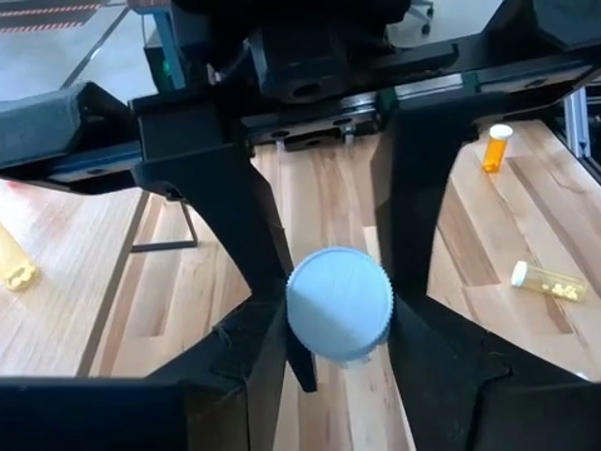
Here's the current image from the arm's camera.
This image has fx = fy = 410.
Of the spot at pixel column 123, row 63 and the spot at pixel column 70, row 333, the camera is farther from the spot at pixel column 123, row 63.
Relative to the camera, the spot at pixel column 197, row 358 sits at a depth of 6.3 cm.
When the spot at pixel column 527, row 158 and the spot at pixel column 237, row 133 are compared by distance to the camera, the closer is the spot at pixel column 237, row 133.
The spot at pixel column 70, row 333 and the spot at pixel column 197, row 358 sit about 23.2 cm from each other.
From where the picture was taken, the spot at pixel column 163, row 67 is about 179.9 cm away.
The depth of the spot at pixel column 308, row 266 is 10.0 cm.
